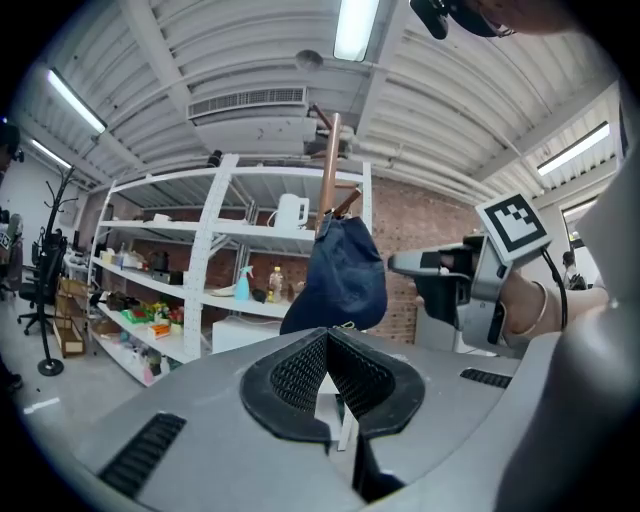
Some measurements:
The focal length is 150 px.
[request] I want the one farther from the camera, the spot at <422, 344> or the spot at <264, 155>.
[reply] The spot at <264, 155>
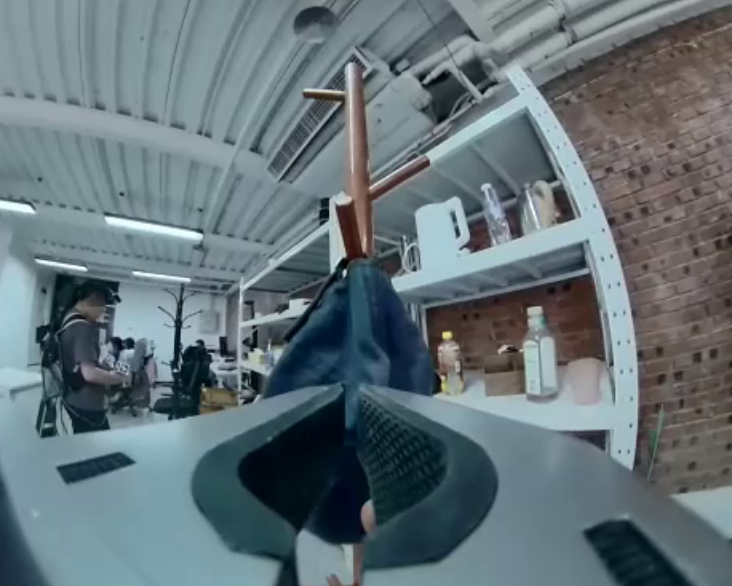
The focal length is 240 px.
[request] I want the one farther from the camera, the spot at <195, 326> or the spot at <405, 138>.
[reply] The spot at <195, 326>
